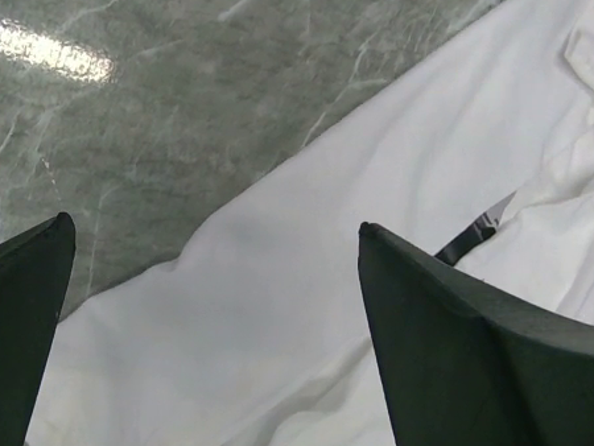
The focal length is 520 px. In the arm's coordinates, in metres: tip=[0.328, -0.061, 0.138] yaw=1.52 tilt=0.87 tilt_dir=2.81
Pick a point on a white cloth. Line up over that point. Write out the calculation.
White cloth: pixel (223, 368)
Spot straight below the gripper: (150, 191)
Gap right in the image ≈ 0.042 m
Gap up in the image ≈ -0.101 m
Image right, in the arm's axes = (cos(yaw), sin(yaw)) = (cos(1.52), sin(1.52)) = (0.051, 0.999)
Image up, in the arm's axes = (-sin(yaw), cos(yaw)) = (-0.999, 0.051)
Move = gap right × image right + gap up × image up = 0.042 × (0.051, 0.999) + (-0.101) × (-0.999, 0.051) = (0.103, 0.037) m
Target = tip + move = (0.328, -0.061) + (0.103, 0.037) = (0.431, -0.024) m
Length of the move = √(0.103² + 0.037²) = 0.109 m
Lined up to begin with (within 0.02 m)? 0.109 ≥ 0.02, so no
